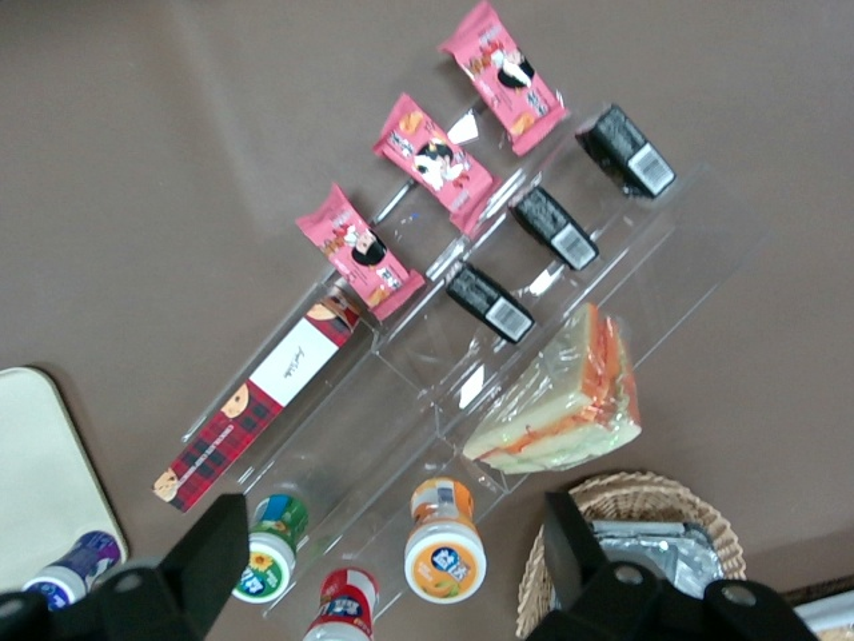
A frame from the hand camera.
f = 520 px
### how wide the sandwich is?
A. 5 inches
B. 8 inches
A

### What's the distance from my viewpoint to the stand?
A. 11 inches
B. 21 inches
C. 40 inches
B

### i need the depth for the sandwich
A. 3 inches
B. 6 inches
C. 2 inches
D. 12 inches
D

